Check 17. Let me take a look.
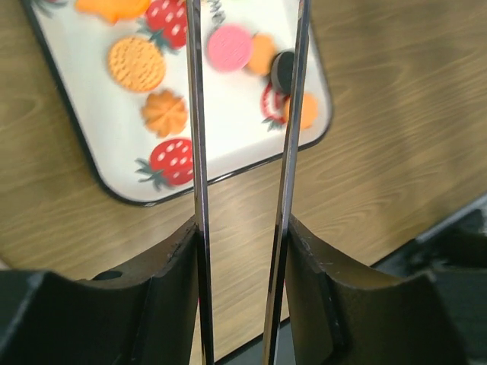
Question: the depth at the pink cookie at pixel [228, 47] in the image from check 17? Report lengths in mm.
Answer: 294

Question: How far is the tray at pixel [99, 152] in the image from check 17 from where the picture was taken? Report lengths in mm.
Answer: 257

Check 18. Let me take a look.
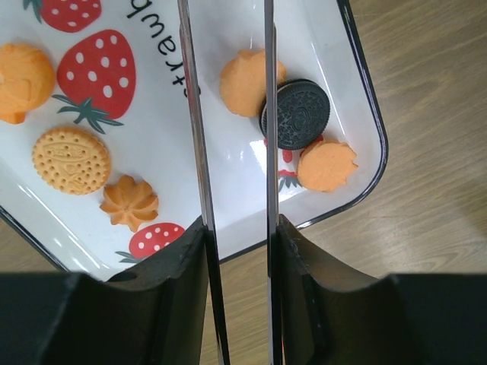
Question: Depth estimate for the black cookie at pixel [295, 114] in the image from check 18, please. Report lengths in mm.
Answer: 183

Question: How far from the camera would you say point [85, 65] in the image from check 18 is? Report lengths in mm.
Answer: 182

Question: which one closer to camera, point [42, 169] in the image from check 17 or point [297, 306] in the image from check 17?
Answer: point [297, 306] in the image from check 17

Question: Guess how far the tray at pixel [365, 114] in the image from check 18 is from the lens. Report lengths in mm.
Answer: 196

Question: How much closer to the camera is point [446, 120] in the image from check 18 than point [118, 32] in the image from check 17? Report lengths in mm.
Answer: 44

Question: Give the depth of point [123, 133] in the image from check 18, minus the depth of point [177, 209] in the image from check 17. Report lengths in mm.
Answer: -94

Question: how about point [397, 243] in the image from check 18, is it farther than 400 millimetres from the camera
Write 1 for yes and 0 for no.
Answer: 0

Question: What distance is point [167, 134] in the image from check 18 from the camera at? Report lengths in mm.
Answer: 205

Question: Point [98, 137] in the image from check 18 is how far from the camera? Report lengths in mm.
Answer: 202

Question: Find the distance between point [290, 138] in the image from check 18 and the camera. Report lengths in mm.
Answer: 193

